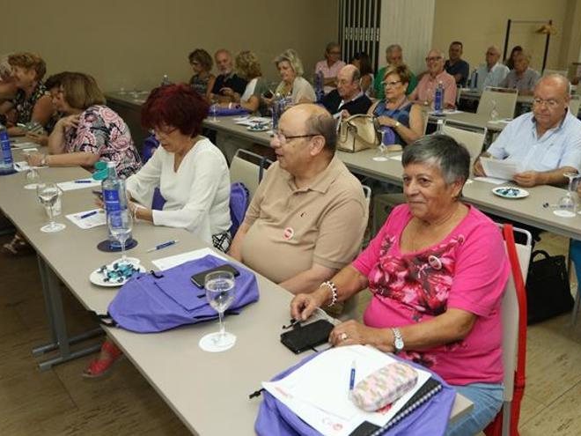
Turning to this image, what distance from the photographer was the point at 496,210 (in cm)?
270

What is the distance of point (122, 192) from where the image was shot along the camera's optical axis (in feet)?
7.39

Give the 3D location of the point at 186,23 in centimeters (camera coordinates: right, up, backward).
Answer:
(-148, 277, -759)

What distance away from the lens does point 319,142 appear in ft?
6.84

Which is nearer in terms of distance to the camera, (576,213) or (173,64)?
(576,213)

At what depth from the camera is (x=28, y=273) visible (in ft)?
12.3

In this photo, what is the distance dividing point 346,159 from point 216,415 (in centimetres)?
265

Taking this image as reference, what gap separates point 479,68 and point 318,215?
303 inches

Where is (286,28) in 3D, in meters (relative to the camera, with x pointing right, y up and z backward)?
(-0.06, 3.01, -8.39)

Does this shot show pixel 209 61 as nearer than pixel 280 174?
No

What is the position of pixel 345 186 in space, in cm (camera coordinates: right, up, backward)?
(22, 12, -206)

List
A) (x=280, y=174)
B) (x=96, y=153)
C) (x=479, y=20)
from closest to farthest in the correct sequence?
(x=280, y=174) → (x=96, y=153) → (x=479, y=20)

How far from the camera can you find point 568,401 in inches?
93.2

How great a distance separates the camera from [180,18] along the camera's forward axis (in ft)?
24.7

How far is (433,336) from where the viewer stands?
1.50 meters

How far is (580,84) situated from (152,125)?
22.4 feet

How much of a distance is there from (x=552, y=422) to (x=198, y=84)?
19.2 feet

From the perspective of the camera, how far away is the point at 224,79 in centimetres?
653

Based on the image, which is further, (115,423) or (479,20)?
(479,20)

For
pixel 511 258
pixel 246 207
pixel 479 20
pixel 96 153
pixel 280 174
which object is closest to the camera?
pixel 511 258

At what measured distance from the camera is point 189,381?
134 centimetres

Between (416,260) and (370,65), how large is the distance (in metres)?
6.58

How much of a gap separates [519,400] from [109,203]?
1.68 m
